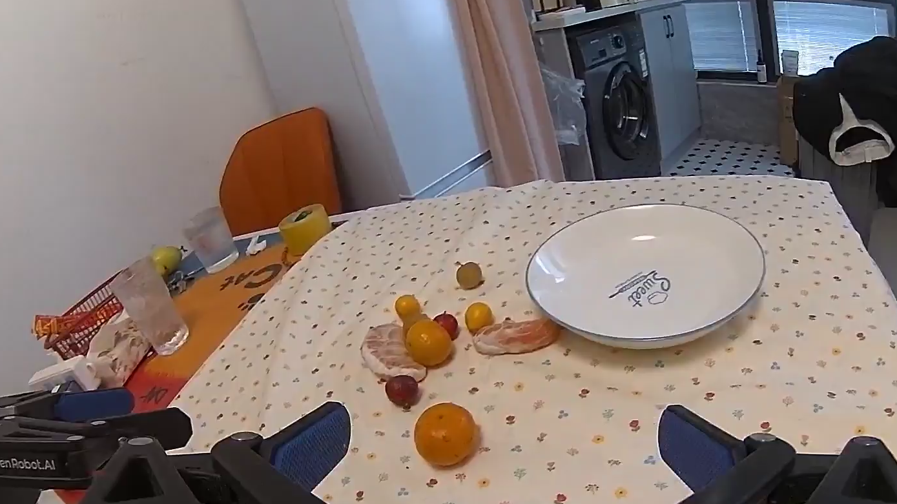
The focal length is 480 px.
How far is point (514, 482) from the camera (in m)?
0.289
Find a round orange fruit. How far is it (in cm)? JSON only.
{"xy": [445, 434], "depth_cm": 30.0}
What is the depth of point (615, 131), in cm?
185.7
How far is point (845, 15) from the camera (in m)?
1.741
